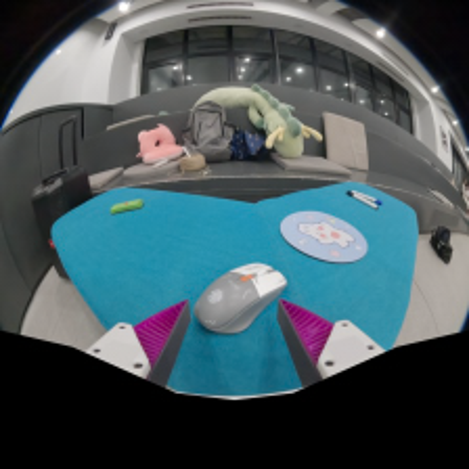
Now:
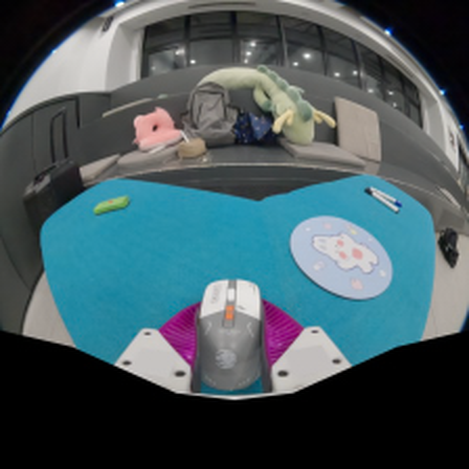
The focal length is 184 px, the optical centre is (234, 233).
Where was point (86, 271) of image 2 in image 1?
[110, 252]
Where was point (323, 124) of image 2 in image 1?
[311, 139]
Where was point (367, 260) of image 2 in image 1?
[344, 239]
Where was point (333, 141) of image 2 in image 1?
[322, 154]
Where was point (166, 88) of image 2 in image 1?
[166, 106]
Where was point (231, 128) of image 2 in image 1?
[228, 145]
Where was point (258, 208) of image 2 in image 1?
[254, 207]
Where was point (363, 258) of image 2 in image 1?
[340, 238]
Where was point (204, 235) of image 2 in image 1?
[212, 225]
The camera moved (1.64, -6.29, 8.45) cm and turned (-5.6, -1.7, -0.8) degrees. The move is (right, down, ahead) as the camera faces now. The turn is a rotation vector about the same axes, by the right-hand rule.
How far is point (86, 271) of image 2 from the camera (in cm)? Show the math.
In image 1: (110, 252)
Lens distortion: too large to triangulate
Depth by eye ~ 24.3 cm
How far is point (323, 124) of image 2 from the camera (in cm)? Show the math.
In image 1: (311, 139)
Lens distortion: too large to triangulate
Depth by eye ~ 107.8 cm
